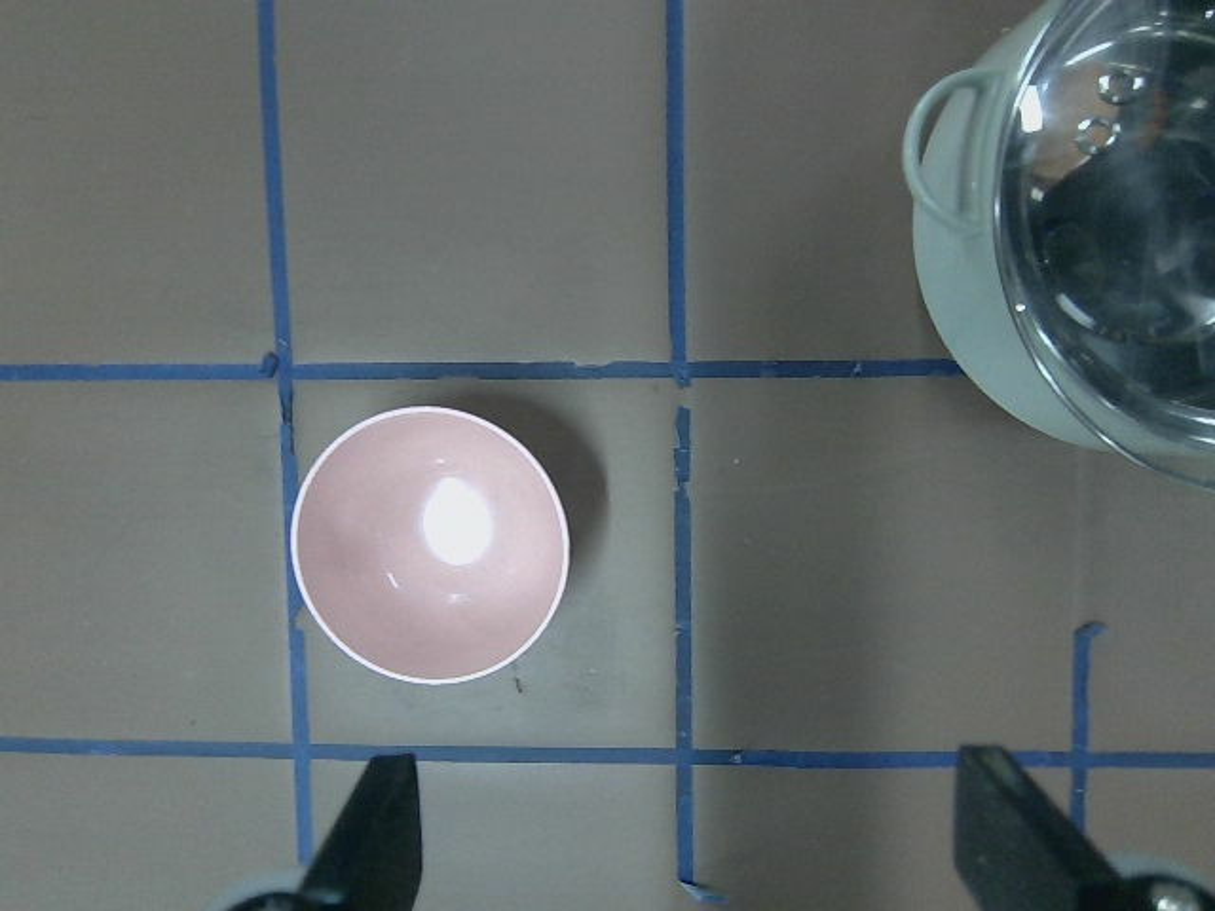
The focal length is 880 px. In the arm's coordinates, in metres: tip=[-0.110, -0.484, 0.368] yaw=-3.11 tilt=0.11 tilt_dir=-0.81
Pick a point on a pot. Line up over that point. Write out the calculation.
Pot: pixel (1060, 181)
Spot straight below the gripper: (684, 533)
Error right in the image ≈ 0.201 m
Error up in the image ≈ 0.190 m
Image right, in the arm's axes = (cos(yaw), sin(yaw)) = (cos(-3.11), sin(-3.11)) = (-1.000, -0.032)
Image up, in the arm's axes = (-sin(yaw), cos(yaw)) = (0.032, -1.000)
Move = error right * image right + error up * image up = 0.201 * (-1.000, -0.032) + 0.190 * (0.032, -1.000) = (-0.195, -0.196) m
New position = tip + move = (-0.110, -0.484) + (-0.195, -0.196) = (-0.305, -0.680) m
Distance to move = sqrt((-0.195)^2 + (-0.196)^2) = 0.276 m
Already lined up (within 0.02 m)? 0.276 >= 0.02, so no
